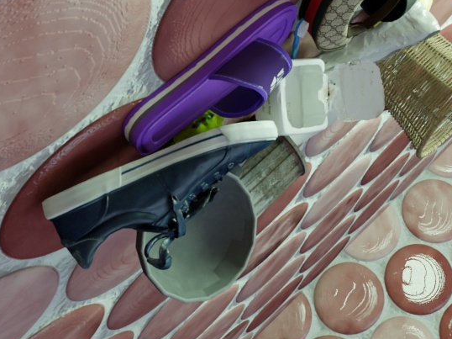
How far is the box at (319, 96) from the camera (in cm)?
109.9
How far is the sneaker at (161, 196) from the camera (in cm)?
91.9
